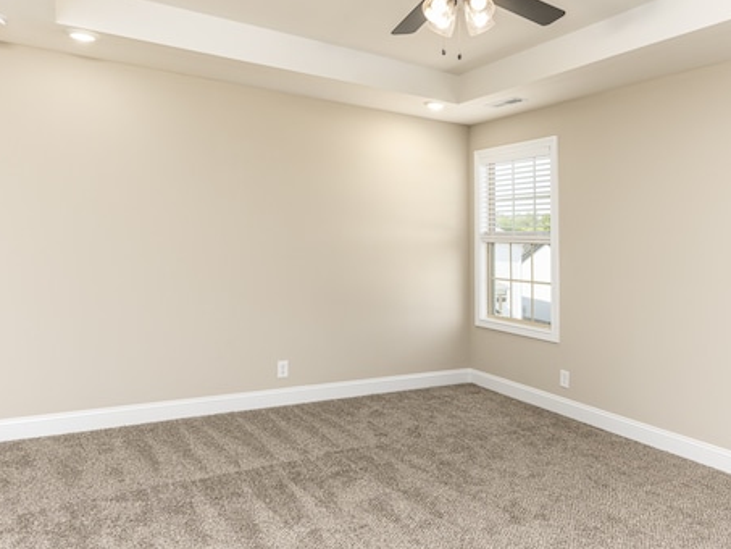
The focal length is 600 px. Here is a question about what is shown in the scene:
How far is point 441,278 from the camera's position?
546cm

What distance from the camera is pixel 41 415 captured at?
3.96 meters

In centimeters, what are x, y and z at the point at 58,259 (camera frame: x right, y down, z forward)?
(-196, -10, 400)

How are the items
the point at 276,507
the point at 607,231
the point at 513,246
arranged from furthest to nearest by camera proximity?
the point at 513,246
the point at 607,231
the point at 276,507

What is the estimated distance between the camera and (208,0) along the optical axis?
3.54 m

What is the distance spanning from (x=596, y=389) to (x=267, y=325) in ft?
8.27

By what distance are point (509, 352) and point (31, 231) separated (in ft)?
12.0

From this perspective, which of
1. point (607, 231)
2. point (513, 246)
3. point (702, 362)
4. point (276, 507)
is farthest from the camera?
point (513, 246)

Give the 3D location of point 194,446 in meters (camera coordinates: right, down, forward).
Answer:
(-1.06, 1.07, 3.77)

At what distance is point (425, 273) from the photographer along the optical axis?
5378mm

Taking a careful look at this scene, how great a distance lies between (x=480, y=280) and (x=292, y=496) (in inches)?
120

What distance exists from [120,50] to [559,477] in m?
3.64

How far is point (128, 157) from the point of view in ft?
13.7

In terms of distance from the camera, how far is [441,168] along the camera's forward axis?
17.8 feet

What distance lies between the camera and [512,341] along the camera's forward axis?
506cm

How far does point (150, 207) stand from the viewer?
4.26 metres

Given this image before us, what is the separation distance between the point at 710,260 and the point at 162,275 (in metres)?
3.60

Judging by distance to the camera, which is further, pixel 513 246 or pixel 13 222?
pixel 513 246

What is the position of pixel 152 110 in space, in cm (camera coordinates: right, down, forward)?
(-145, -112, 424)

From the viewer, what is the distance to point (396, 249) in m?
5.23

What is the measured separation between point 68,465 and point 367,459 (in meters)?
1.67

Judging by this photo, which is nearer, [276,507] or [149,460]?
[276,507]
